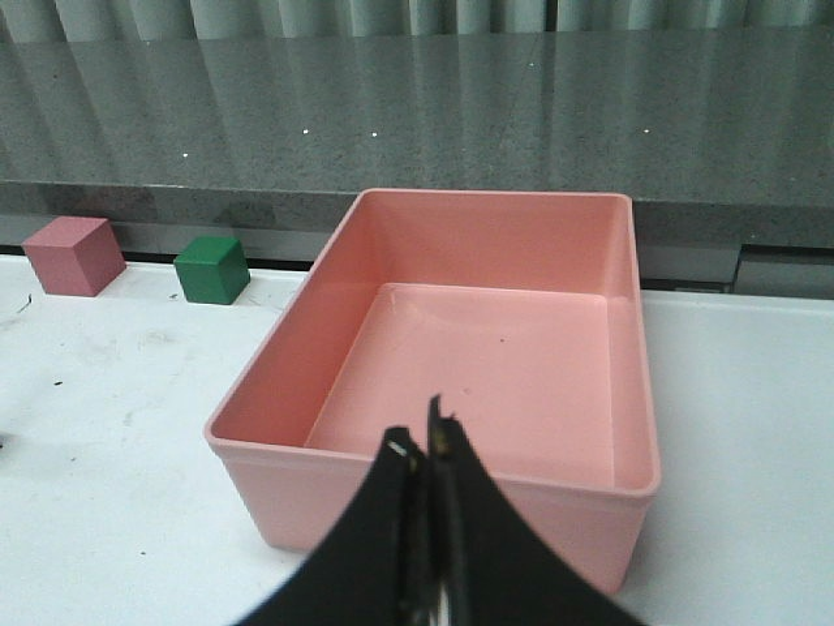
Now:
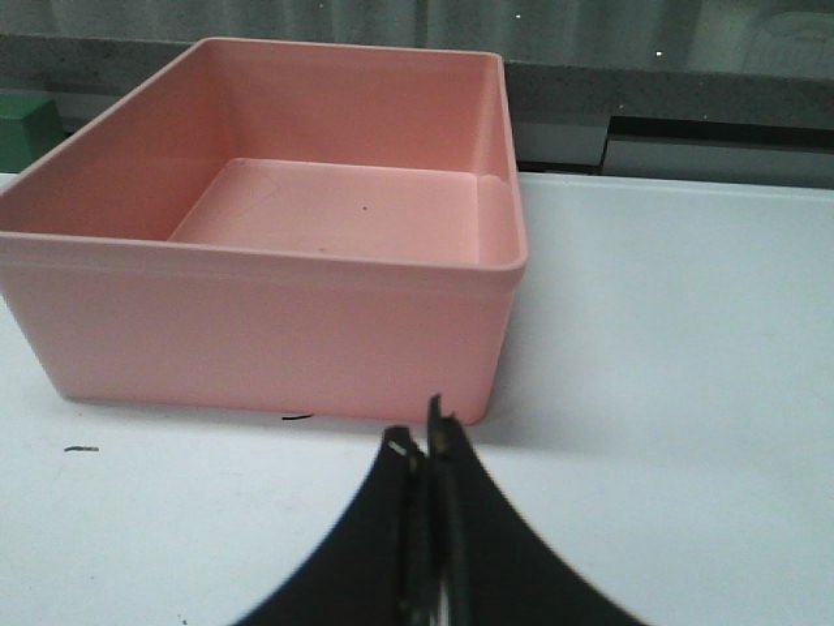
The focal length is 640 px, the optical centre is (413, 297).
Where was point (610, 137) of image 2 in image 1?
[742, 259]
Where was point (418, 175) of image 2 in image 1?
[550, 298]
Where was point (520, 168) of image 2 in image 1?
[646, 288]
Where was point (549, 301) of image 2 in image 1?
[680, 452]
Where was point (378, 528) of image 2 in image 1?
on the gripper
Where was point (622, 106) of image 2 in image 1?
[754, 236]
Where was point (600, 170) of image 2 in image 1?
[731, 288]
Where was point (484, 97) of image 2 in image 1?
[613, 233]
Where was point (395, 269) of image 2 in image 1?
[541, 487]
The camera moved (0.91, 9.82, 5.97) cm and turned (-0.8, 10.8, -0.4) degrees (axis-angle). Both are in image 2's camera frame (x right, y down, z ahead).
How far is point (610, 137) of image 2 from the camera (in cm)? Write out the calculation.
Match in image 1: (742, 259)
Lens distortion: small
Corrected for the turn = (742, 259) rotated by (0.8, -10.8, 0.4) degrees = (602, 255)
Disparity in y = 255 - 137 = 118 px
Pixels from centre = 255 - 297 = -42 px
Depth = (focal length · move down - pixels from centre · move ahead) / disparity = (640 · 9.82 - (-42) · 5.97) / 118 = (6284.8 - (-250.74)) / 118 = 6535.54 / 118 = 55.4 cm
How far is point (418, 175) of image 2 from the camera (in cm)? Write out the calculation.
Match in image 1: (550, 298)
Lens distortion: small
Corrected for the turn = (550, 298) rotated by (0.8, -10.8, 0.4) degrees = (427, 290)
Disparity in y = 290 - 175 = 115 px
Pixels from centre = 290 - 297 = -7 px
Depth = (focal length · move down - pixels from centre · move ahead) / disparity = (640 · 9.82 - (-7) · 5.97) / 115 = (6284.8 - (-41.79)) / 115 = 6326.59 / 115 = 55.0 cm
